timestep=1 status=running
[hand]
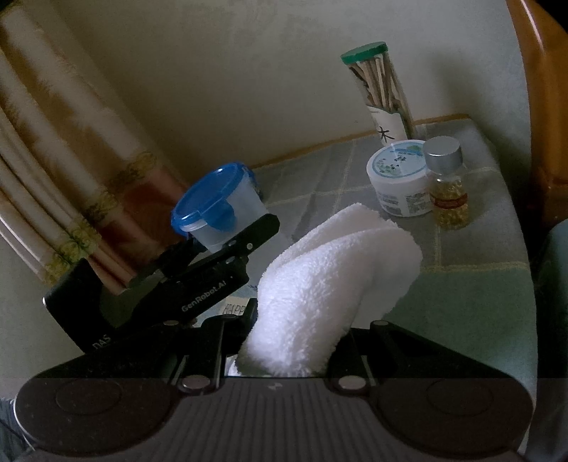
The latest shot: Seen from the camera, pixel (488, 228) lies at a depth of 222 mm.
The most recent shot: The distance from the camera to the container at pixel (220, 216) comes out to 211 mm.
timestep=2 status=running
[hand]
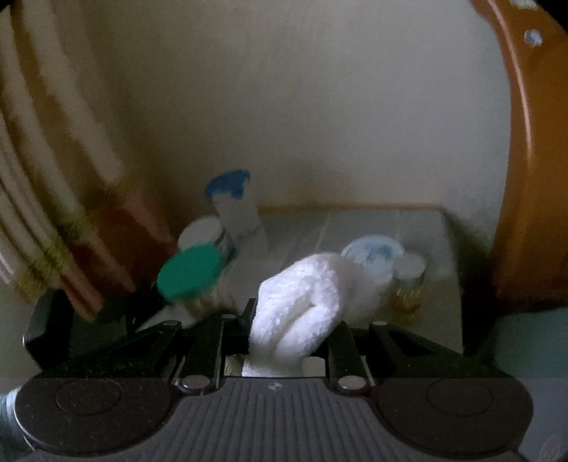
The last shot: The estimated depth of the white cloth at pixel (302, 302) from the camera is 89 mm.
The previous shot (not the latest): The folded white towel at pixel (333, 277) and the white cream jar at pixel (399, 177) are 228 mm apart.
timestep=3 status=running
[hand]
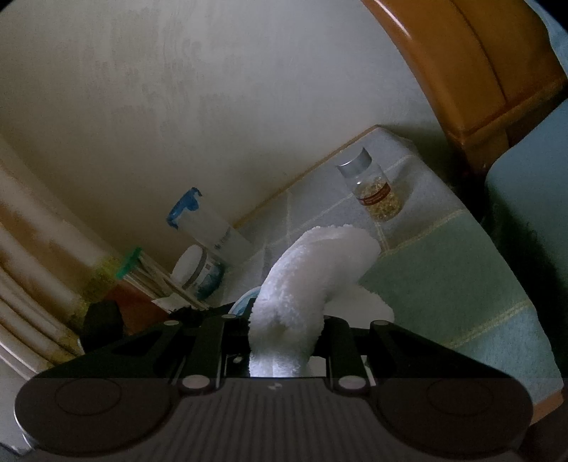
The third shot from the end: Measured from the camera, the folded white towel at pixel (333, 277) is 89 mm away.
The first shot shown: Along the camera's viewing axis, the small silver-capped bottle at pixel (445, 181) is 218 mm out.
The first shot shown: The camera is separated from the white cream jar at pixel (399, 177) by 268 mm.
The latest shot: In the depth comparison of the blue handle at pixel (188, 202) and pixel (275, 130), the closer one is the blue handle at pixel (188, 202).
